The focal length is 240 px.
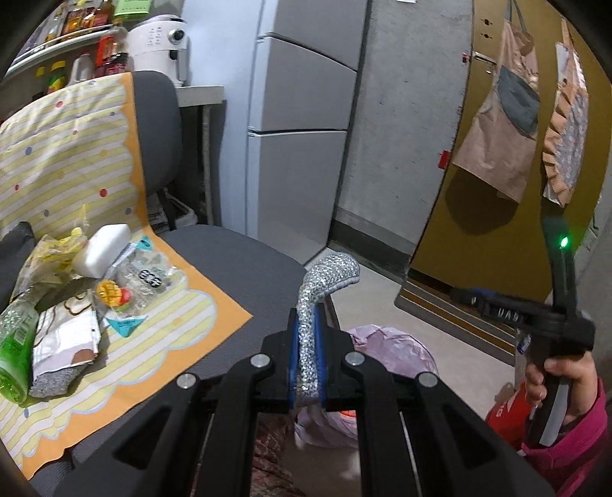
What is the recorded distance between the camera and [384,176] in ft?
3.15

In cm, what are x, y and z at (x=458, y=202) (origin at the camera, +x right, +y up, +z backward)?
(59.1, 21.5, -75.6)

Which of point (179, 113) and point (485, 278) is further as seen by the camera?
point (485, 278)

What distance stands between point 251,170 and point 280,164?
0.298ft

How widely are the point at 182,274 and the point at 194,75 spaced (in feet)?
2.27

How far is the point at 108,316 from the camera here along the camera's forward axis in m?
0.23

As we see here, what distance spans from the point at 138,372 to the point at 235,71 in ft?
2.22

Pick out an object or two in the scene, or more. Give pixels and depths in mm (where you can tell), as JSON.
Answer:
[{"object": "striped cloth", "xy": [69, 153]}, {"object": "grey chair", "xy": [237, 260], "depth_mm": 349}]

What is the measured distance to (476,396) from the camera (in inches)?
23.43

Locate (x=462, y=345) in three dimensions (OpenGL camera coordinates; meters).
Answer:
(0.669, -0.373, -0.791)

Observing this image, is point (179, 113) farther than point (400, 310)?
No

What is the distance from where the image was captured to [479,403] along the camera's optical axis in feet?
1.87

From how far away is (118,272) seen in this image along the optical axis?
10.41 inches

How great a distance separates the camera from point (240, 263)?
34.3cm

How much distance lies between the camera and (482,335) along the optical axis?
2.696ft

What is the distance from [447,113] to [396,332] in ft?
2.72

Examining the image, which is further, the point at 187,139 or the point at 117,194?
the point at 187,139

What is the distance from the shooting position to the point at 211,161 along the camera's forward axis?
2.200 feet
